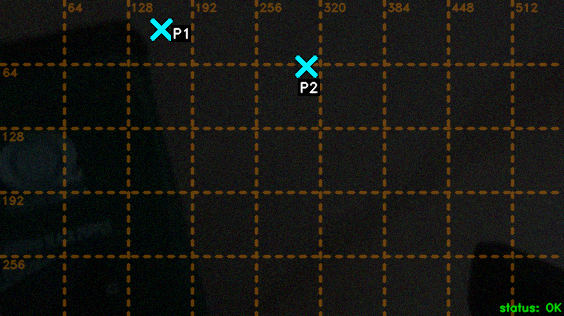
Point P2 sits 14.6 centimeters from the camera.
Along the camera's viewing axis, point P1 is 14.0 centimeters out.
